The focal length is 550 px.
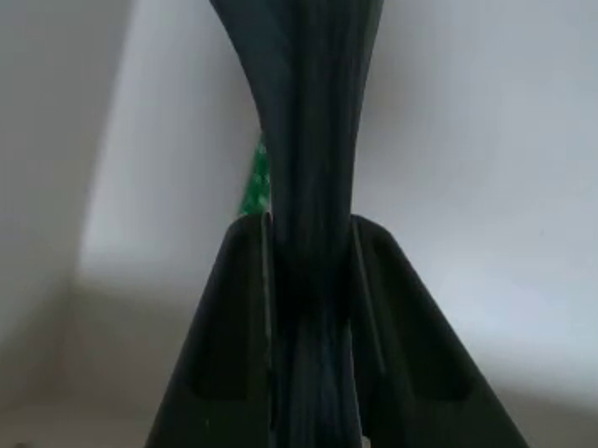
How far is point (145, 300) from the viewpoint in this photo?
31.1 centimetres

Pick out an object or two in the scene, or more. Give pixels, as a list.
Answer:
- spoon handle (300, 96)

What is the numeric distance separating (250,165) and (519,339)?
18.1 centimetres

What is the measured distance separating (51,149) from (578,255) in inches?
11.09

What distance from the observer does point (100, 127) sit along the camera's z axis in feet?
0.99

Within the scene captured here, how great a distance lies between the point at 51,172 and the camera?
25.9 cm

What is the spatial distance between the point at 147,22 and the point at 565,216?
0.25 metres

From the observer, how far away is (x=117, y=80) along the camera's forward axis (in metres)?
0.31

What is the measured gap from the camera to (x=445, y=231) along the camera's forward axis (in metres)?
0.31

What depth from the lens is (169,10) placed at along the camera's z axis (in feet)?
1.00

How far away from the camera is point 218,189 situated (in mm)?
308

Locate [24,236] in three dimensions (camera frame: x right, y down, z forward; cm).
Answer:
(-12.7, 0.6, 24.7)

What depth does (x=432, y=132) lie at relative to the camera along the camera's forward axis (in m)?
0.31

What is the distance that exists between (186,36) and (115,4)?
40mm

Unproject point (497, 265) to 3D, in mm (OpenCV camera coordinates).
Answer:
(111, 23, 314)
